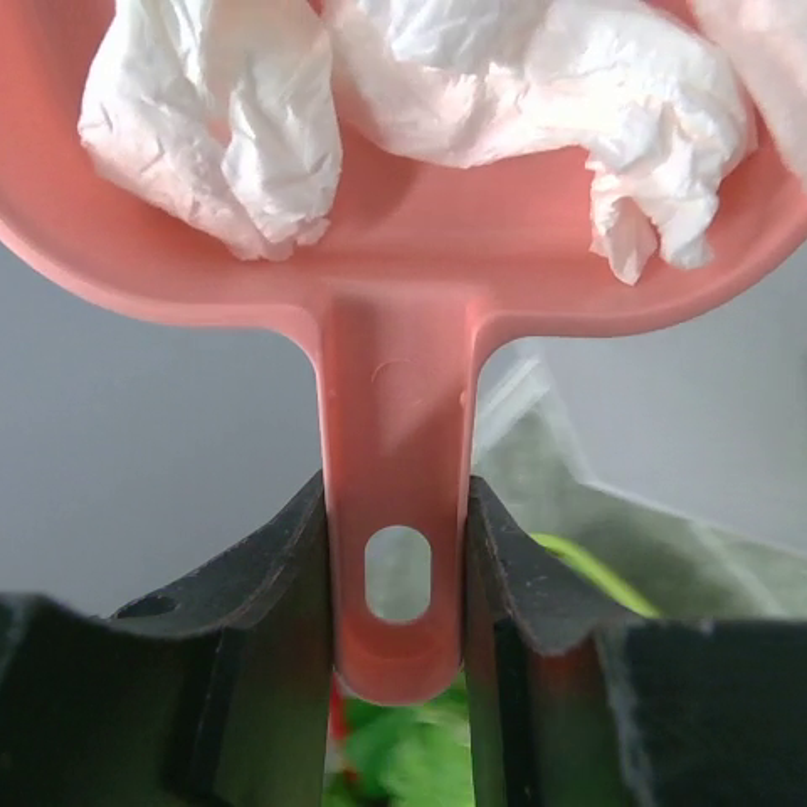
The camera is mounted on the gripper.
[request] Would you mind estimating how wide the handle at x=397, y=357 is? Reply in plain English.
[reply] I'd say 2.5 cm.
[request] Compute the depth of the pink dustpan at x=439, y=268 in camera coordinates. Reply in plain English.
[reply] Roughly 11.6 cm.
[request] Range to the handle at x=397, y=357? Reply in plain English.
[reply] Around 11.1 cm.
